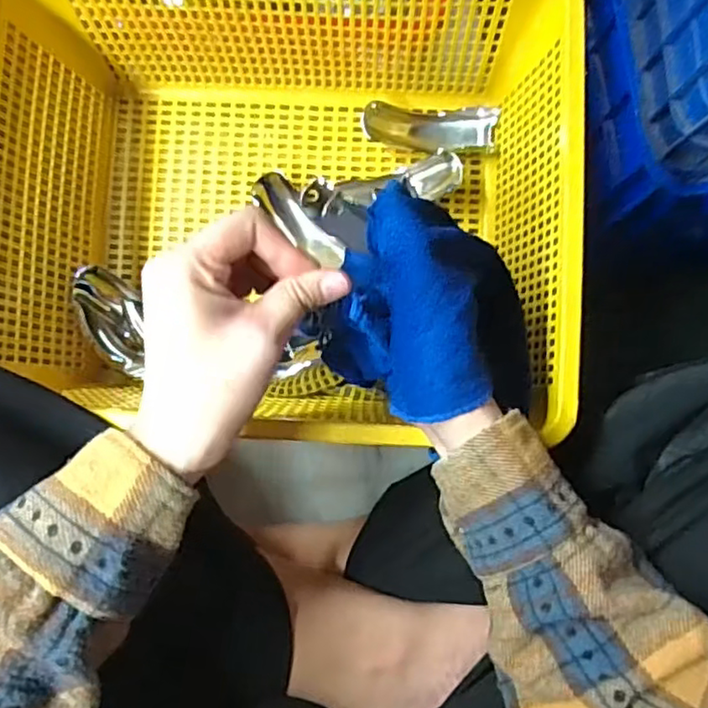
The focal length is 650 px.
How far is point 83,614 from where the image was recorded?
0.286 m

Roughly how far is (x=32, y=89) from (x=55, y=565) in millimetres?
344

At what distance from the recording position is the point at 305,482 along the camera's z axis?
519 mm

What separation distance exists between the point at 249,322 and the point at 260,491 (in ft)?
0.823

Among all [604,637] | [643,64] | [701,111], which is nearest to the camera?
[604,637]

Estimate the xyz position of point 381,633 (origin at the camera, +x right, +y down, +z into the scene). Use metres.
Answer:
(0.018, 0.183, 0.427)

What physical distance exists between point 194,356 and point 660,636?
0.269m

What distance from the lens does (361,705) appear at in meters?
0.420

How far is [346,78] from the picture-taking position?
53.1 cm

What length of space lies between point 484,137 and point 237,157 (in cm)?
20.2

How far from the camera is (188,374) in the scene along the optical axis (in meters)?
0.299

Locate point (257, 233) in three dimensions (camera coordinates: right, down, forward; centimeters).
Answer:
(-4.6, -5.7, 30.8)

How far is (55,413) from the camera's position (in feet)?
1.274

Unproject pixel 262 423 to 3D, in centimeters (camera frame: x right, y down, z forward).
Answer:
(-5.4, 4.1, 38.8)

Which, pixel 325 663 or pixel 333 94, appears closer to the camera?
pixel 325 663

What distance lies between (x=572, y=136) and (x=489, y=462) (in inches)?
8.48

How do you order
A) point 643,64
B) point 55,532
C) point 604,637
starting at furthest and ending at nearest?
point 643,64, point 604,637, point 55,532

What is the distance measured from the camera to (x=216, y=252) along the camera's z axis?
0.974 feet

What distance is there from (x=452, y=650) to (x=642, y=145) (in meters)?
0.571

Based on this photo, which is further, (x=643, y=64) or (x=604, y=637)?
(x=643, y=64)

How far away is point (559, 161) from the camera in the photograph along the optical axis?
1.368 ft

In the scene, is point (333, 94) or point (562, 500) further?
point (333, 94)

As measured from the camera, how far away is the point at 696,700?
32.1cm
